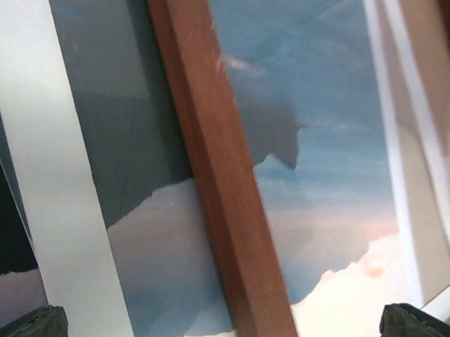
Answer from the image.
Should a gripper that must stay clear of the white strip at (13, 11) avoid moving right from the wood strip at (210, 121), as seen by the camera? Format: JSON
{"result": "no"}
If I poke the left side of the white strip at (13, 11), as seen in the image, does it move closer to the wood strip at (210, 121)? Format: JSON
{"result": "yes"}
